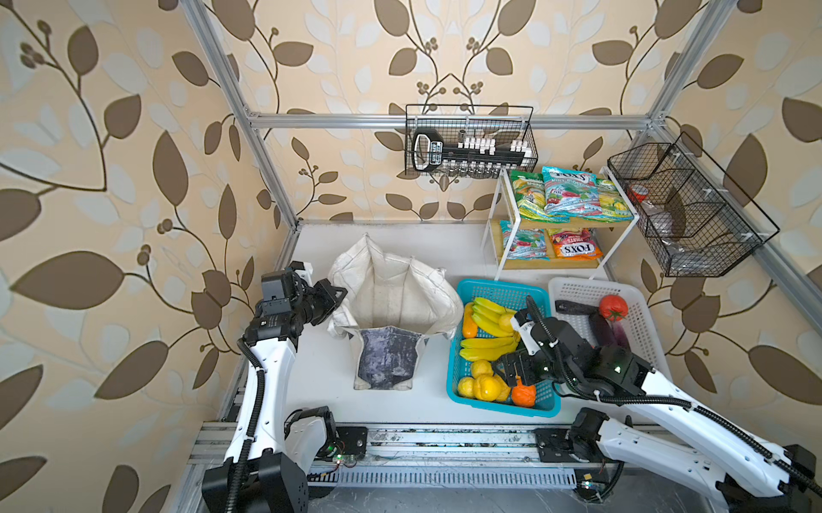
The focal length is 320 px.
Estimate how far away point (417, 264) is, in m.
0.795
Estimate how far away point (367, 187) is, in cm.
113.8
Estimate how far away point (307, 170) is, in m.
1.089
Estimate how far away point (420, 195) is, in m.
1.169
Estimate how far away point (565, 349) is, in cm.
53.0
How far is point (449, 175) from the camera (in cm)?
90.4
